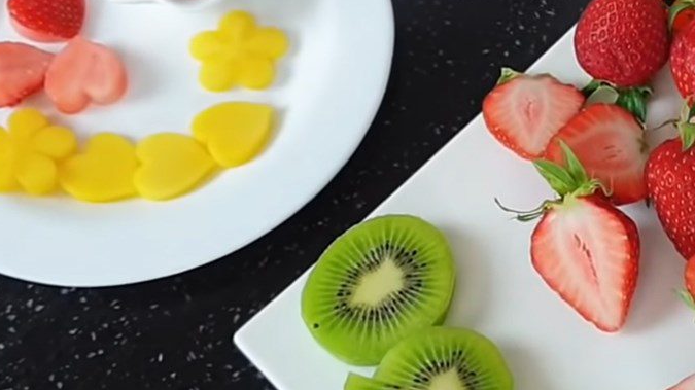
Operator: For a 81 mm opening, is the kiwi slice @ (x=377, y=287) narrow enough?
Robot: yes
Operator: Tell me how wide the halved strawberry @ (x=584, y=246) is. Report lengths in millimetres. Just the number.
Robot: 39
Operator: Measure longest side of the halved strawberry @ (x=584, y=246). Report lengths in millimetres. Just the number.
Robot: 65
